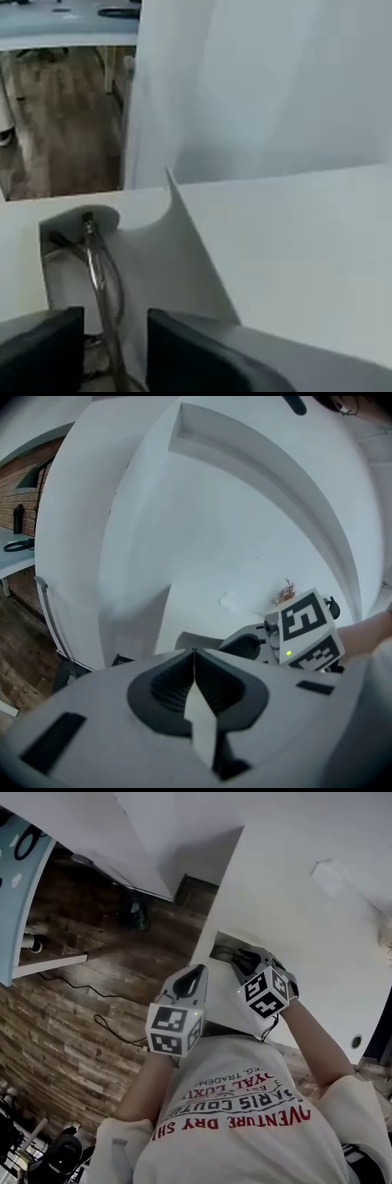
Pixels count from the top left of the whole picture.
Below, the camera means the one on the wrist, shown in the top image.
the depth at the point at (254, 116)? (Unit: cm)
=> Roughly 51.6 cm from the viewpoint.
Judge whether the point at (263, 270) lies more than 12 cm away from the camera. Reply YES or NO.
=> YES
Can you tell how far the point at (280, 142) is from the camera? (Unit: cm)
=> It's about 53.6 cm away.
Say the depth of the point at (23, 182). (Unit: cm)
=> 108.6 cm, roughly.
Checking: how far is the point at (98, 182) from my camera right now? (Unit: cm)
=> Roughly 121.3 cm from the viewpoint.
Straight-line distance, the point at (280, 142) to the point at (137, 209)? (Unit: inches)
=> It's about 16.7 in.
